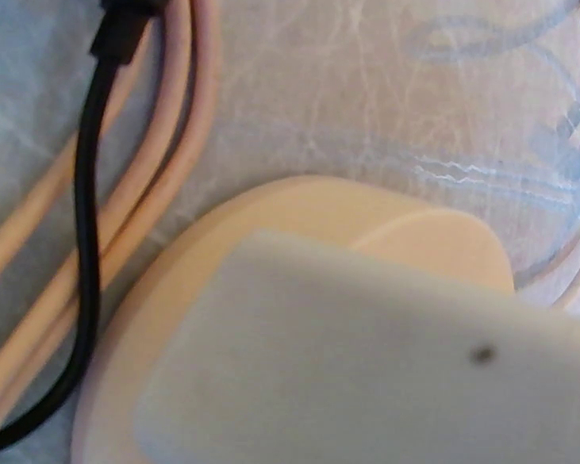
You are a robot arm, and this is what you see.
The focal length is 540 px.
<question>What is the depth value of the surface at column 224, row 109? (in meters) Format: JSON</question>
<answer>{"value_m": 0.085}</answer>
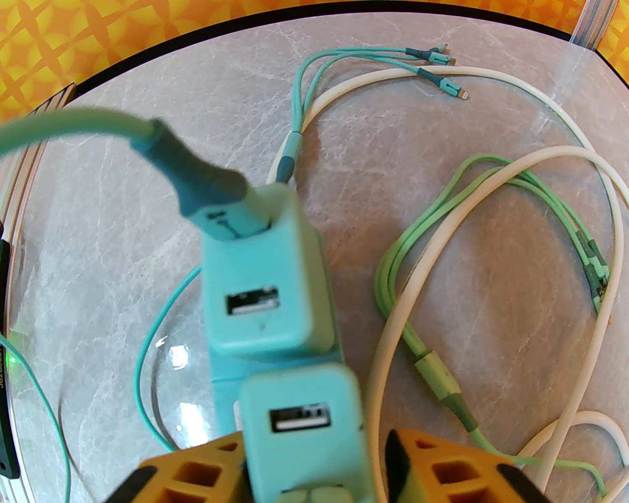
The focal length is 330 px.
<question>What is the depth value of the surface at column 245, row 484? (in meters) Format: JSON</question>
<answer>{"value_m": 0.063}</answer>
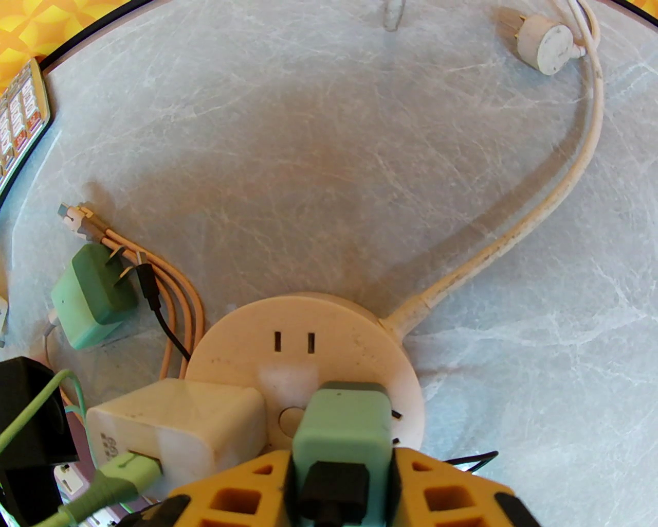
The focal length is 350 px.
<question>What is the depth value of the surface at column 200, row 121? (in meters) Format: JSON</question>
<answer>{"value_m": 0.158}</answer>
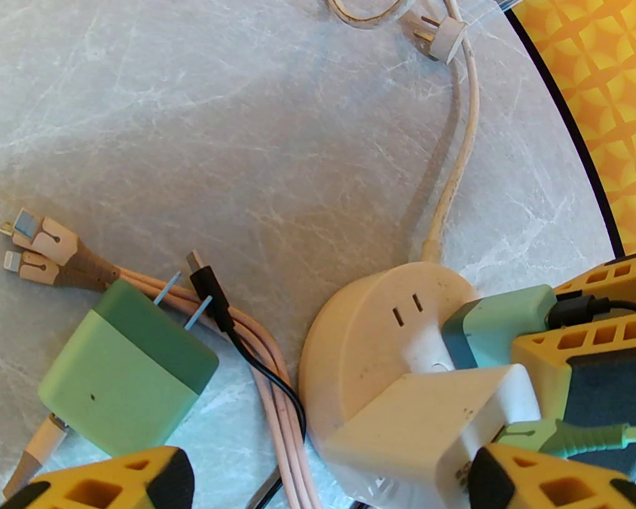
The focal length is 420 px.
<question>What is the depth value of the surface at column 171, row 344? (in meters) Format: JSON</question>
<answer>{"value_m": 0.115}</answer>
